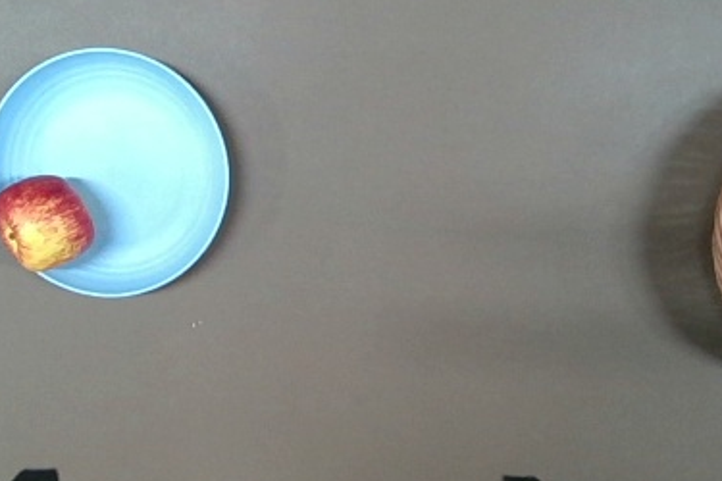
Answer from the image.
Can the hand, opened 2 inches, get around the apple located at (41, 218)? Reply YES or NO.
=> NO
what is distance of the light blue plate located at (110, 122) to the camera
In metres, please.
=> 0.604 metres.
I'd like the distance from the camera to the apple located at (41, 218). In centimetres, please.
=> Its depth is about 56.1 centimetres.
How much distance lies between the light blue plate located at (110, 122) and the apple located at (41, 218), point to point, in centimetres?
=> They're about 9.8 centimetres apart.
